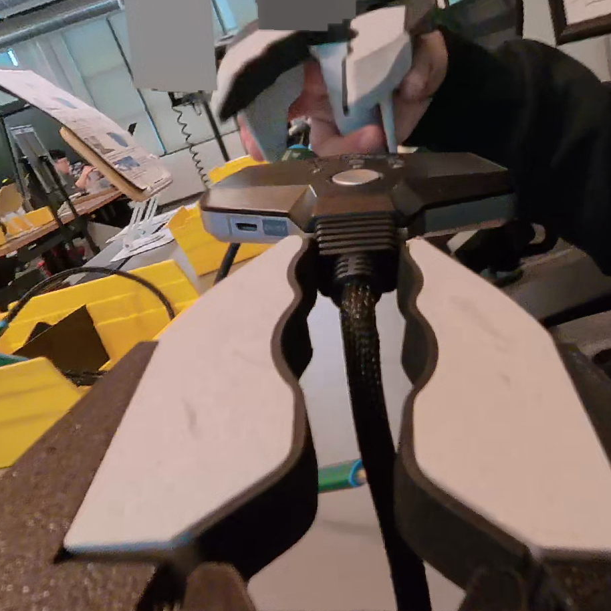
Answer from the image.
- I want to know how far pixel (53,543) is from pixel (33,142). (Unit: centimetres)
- 300.6cm
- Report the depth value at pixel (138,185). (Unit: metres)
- 1.334m
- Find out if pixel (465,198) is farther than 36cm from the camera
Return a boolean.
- false
